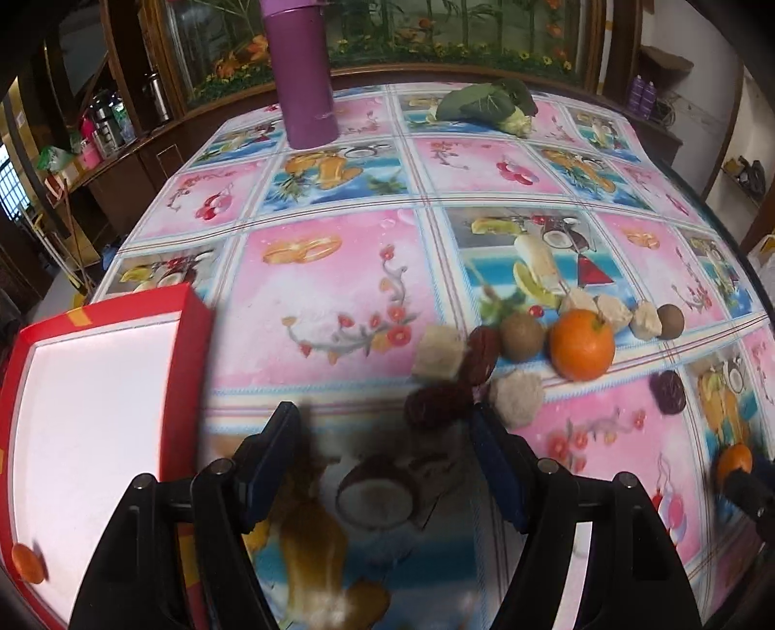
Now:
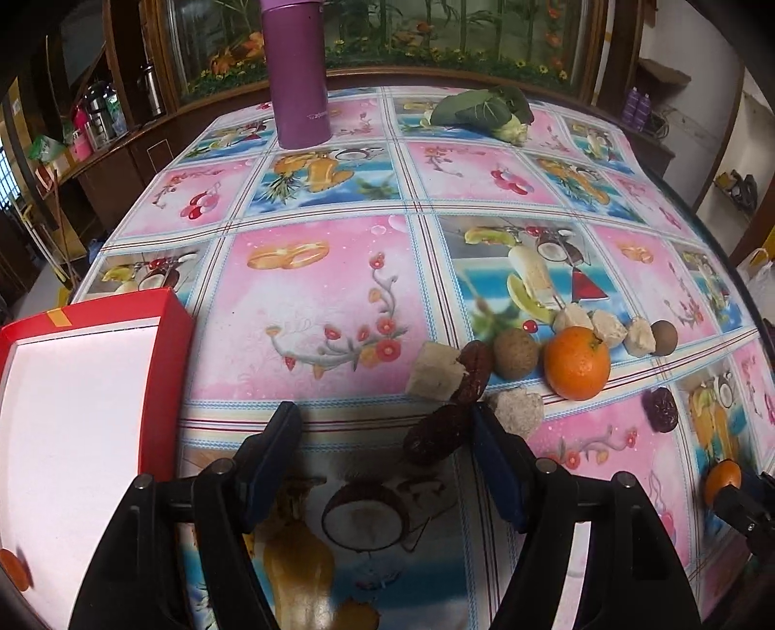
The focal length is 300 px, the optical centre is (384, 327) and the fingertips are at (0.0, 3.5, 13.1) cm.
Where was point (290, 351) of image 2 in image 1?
[306, 339]
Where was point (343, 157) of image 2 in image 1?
[352, 155]
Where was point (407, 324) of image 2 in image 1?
[417, 311]
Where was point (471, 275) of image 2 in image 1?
[477, 264]
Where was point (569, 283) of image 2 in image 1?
[575, 269]
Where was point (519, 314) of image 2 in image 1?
[525, 299]
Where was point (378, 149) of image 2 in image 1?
[386, 145]
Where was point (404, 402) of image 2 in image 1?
[416, 384]
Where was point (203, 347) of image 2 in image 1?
[221, 339]
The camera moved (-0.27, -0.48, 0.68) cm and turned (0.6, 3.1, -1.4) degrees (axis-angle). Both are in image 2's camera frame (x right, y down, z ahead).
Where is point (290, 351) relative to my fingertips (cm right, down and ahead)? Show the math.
In image 1: (306, 339)
Lens distortion: small
Without the rotation = (306, 339) rotated by (-0.6, -3.1, 1.4) degrees = (288, 340)
Parallax in y = 340 - 351 = -11 px
Pixels from centre = 340 - 327 = 13 px
Depth = (focal length * move down - pixels from centre * move ahead) / parallax = (300 * (-0.48) - 13 * 0.68) / (-11) = (-144 - 8.84) / (-11) = -152.84 / (-11) = 13.9 cm
Right of the camera = (x - centre x) * depth / focal length = (290 - 384) * 13.9 / 300 = -4.4 cm
Down from the camera = (y - centre y) * depth / focal length = (351 - 327) * 13.9 / 300 = 1.1 cm
Offset = (right, down, depth) - fingertips = (-4.4, 1.1, 13.9) - (0.0, 3.5, 13.1) = (-4.4, -2.4, 0.8) cm
Would the fingertips close on that exact spot? no
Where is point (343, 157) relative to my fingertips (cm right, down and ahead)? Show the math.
In image 1: (352, 155)
Lens distortion: too large to triangulate
Depth by eye ≈ 25.9 cm
Right of the camera ≈ -4.0 cm
Down from the camera ≈ -16.8 cm
Offset = (right, down, depth) - fingertips = (-4.0, -16.8, 25.9) - (0.0, 3.5, 13.1) = (-4.0, -20.3, 12.8) cm
Would the fingertips close on that exact spot? no
